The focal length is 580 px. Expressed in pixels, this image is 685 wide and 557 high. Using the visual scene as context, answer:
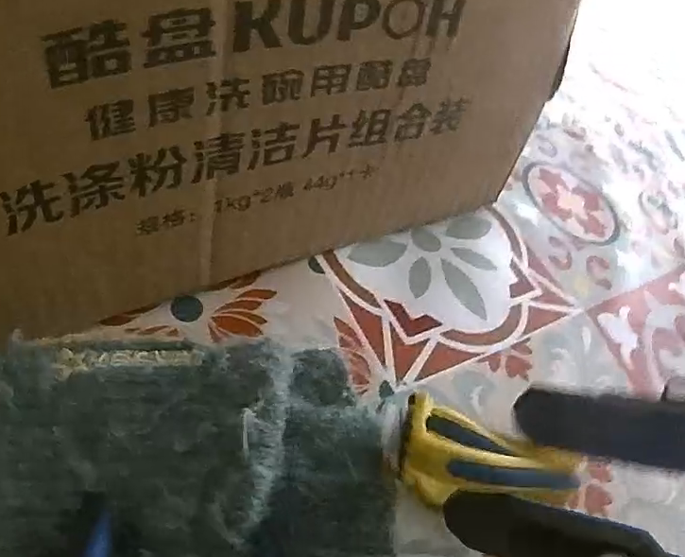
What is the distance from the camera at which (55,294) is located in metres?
0.136

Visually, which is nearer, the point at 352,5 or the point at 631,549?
the point at 631,549

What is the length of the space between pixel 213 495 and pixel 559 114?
0.296m

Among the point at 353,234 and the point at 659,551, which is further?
the point at 353,234

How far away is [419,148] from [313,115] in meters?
0.047

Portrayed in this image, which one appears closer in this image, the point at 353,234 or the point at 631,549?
the point at 631,549

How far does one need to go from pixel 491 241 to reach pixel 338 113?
0.334 ft

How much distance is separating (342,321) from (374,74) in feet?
0.251

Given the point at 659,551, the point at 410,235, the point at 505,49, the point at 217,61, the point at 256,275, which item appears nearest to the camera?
the point at 659,551

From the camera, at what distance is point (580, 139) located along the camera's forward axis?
304mm

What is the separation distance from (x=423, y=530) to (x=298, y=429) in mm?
44

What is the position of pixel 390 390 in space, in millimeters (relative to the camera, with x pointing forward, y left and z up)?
(170, -15, -32)

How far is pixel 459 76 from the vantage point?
0.159m

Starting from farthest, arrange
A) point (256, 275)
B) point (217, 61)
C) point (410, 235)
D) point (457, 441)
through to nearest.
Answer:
point (410, 235) > point (256, 275) > point (457, 441) > point (217, 61)

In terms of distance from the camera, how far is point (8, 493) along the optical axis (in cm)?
9.9

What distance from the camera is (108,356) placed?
0.121 metres

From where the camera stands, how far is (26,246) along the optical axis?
0.394 ft

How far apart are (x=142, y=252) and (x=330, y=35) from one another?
0.073 metres

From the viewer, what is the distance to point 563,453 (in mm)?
148

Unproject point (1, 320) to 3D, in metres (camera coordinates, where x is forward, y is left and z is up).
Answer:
(0.131, 0.087, -0.009)

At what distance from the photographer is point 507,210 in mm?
240

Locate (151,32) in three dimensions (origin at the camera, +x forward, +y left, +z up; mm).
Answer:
(100, 33, 48)

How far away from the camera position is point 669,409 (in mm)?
126
